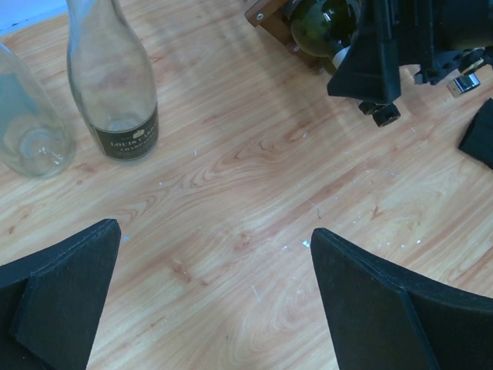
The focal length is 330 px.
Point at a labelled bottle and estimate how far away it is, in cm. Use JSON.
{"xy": [108, 62], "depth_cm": 26.9}
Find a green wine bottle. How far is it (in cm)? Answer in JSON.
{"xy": [323, 19], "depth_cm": 34.2}
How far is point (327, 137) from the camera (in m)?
0.494
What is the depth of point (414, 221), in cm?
47.1
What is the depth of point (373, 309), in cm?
8.8
